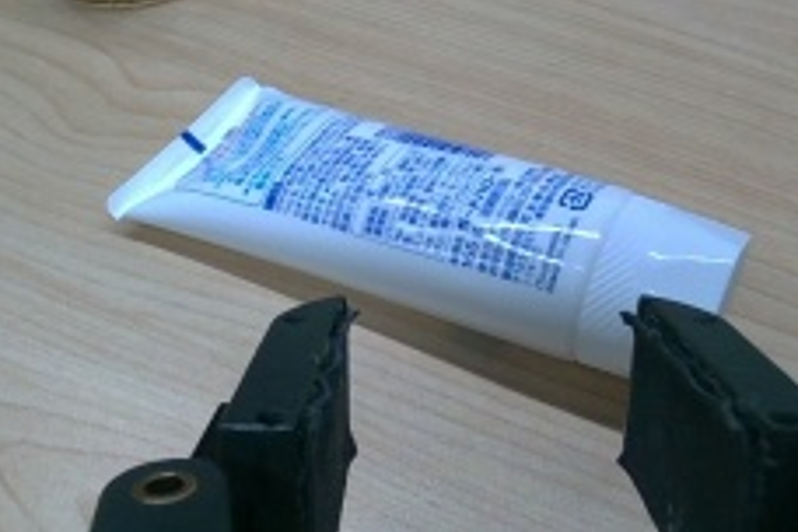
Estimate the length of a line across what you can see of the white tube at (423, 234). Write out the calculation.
Real size ≈ 3.8 cm
Opposite edges: (402, 304), (452, 143)
Size in the image = √((452 - 402)² + (304 - 143)²) = 169 px
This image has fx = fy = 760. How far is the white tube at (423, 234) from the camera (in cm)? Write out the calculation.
Depth = focal length × real size / size in the image = 760 × 3.8 / 169 = 17.1 cm
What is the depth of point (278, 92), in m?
0.222
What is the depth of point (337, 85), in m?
0.241
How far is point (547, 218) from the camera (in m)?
0.156
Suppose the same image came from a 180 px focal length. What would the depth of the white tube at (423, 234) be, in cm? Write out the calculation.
Depth = focal length × real size / size in the image = 180 × 3.8 / 169 = 4.0 cm
